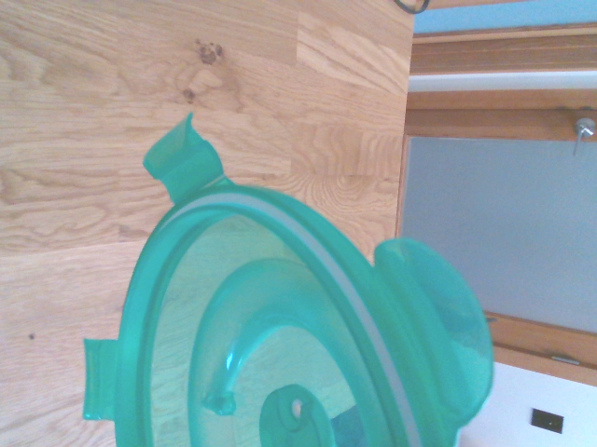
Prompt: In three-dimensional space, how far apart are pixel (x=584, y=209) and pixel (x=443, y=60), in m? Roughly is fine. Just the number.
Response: 0.8

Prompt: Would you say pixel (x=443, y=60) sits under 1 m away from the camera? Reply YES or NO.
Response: NO

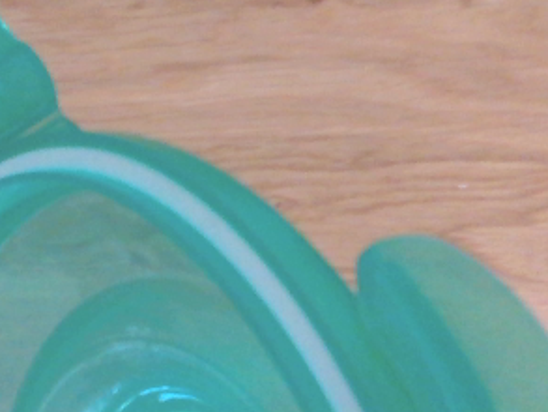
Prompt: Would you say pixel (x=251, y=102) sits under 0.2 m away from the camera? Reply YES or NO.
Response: NO

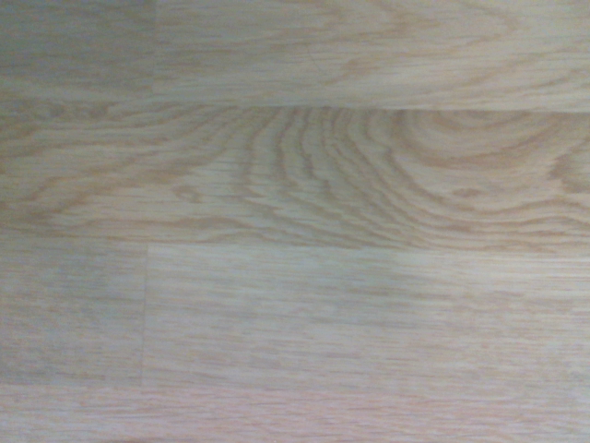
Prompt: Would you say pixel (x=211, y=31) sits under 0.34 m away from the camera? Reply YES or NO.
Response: YES

